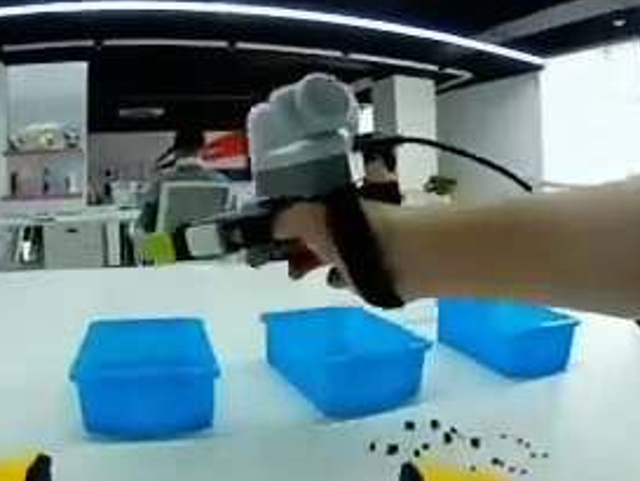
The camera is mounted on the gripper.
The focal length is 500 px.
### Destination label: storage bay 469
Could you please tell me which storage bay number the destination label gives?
Storage bay 469.

### Judging by depth only, is the spot at (x=470, y=442) nearer to the viewer than the surface at (x=12, y=245)? True or false?
True

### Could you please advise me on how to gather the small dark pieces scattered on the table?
Please pick them up gently, a few at a time, so they don't scatter further.

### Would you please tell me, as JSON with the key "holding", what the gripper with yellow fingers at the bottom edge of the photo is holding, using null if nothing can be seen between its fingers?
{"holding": null}

### Estimate the camera's range to the surface at (x=259, y=12). In cm, please. Answer in a sentence.
It's roughly 374.8 cm from the lens.

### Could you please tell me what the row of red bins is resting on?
The bins are blue, on a white surface.

### How much further from the lens than the surface at (x=470, y=231) is the surface at (x=55, y=350), in cm? Tell me briefly.
25.2 cm more distance.

